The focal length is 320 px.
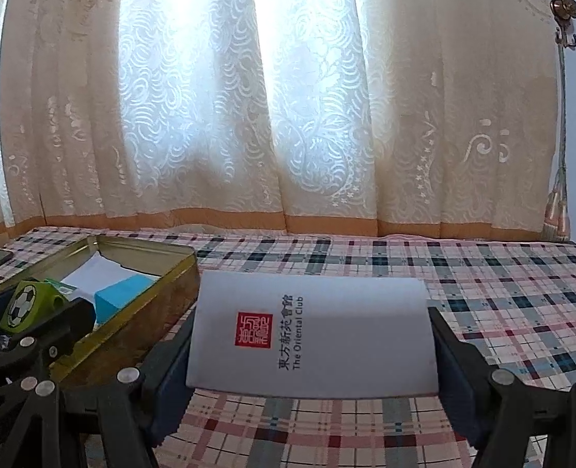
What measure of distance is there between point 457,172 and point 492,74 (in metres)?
0.165

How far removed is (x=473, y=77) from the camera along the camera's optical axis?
359 millimetres

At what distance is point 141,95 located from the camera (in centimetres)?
46.0

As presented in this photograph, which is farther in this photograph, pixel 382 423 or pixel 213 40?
pixel 213 40

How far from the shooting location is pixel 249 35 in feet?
1.295

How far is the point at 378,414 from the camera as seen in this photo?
188mm

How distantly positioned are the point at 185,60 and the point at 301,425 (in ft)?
1.774

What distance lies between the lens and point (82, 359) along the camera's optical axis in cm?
17.9

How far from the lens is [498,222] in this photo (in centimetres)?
44.5

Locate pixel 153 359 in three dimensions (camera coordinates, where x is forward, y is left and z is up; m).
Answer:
(0.082, 0.040, -0.037)

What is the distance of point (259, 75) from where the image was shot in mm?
424

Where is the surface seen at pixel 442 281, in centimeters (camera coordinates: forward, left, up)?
(35.0, -18.7, -5.9)

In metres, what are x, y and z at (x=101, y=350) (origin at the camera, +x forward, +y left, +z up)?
(0.198, 0.142, -0.088)

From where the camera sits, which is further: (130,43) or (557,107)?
(130,43)

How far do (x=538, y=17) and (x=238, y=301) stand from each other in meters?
0.569

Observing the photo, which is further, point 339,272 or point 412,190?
point 412,190

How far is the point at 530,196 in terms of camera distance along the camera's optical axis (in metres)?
0.414

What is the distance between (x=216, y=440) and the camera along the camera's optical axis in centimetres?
17.2

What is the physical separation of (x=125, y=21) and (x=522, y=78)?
650 millimetres

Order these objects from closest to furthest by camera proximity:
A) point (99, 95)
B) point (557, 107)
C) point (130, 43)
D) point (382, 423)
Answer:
point (382, 423), point (557, 107), point (130, 43), point (99, 95)

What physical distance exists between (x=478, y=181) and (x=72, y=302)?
0.509 m

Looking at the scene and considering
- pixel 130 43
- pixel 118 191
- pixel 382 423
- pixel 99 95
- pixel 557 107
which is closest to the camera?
pixel 382 423

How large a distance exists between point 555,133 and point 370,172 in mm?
332
